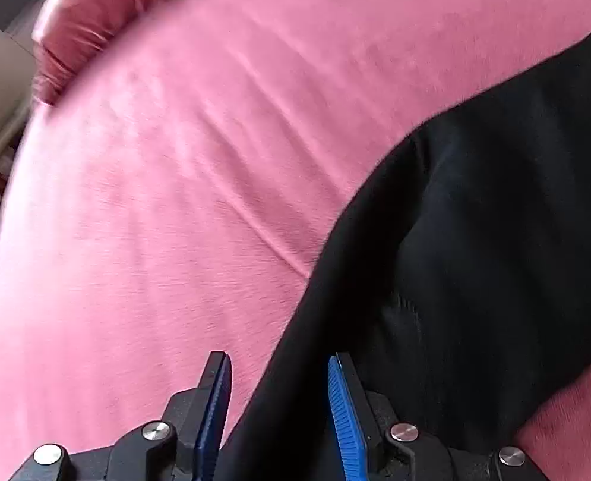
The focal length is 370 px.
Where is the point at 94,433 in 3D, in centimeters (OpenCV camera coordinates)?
(-15.2, 14.5, 21.9)

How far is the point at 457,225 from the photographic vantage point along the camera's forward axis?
0.149 m

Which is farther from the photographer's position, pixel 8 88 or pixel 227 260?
pixel 8 88

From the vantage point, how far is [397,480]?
63mm

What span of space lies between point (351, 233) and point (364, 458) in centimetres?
11.0

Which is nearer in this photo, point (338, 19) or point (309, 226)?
point (309, 226)

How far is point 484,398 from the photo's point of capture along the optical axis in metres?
0.118

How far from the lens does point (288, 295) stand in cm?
20.1

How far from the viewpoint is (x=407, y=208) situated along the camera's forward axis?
0.572 ft

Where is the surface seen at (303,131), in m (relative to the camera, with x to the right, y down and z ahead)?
(0.006, -0.077, 0.250)

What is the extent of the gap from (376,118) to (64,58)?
694mm

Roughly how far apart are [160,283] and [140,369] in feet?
0.206

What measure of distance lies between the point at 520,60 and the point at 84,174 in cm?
45.4

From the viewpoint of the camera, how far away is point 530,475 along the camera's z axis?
0.176 feet

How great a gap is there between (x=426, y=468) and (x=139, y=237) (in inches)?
10.80

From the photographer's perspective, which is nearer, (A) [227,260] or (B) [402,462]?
(B) [402,462]

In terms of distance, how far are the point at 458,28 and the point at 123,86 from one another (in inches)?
17.12

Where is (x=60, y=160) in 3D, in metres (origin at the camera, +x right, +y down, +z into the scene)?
(-0.344, -0.125, 0.453)

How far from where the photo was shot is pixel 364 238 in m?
0.166

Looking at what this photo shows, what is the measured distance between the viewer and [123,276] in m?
0.271

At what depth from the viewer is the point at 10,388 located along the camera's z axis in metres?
0.302

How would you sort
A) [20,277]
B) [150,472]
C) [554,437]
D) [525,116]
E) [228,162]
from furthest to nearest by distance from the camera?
[20,277], [228,162], [525,116], [554,437], [150,472]

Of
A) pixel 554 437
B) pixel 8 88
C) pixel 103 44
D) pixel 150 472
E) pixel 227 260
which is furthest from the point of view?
pixel 8 88
